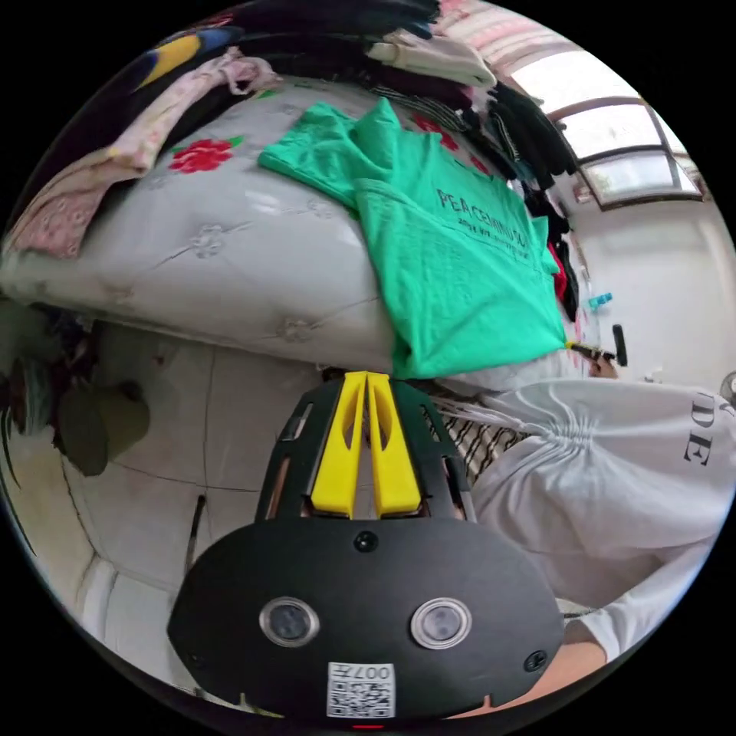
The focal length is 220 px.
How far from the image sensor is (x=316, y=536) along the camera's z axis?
0.152ft

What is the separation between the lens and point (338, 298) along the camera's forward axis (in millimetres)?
219

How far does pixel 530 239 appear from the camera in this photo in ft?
1.52

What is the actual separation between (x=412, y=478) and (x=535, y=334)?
0.51 metres

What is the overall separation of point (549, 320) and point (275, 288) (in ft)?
2.07

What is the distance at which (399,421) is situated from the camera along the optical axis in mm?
91

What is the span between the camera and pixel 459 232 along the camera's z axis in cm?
29.9

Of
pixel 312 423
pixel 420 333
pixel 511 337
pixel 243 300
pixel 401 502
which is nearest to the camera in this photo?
pixel 401 502

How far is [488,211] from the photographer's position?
0.36 meters

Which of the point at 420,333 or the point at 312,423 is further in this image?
the point at 420,333

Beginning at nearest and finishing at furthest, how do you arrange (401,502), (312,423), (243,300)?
(401,502)
(312,423)
(243,300)

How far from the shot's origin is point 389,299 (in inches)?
9.22

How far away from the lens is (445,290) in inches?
10.77

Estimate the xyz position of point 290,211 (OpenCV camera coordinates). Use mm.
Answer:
(-88, -176, 183)

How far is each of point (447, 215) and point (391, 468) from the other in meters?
0.39

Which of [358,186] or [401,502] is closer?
[401,502]

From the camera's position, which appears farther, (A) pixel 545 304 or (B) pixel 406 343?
(A) pixel 545 304

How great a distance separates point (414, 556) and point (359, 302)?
0.749ft

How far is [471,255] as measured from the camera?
304 mm

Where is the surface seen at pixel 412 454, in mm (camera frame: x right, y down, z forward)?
(15, 29, 77)

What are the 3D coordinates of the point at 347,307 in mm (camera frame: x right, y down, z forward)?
(-26, -74, 227)

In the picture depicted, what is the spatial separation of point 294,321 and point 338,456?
0.18 metres

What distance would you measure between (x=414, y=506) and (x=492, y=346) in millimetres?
339
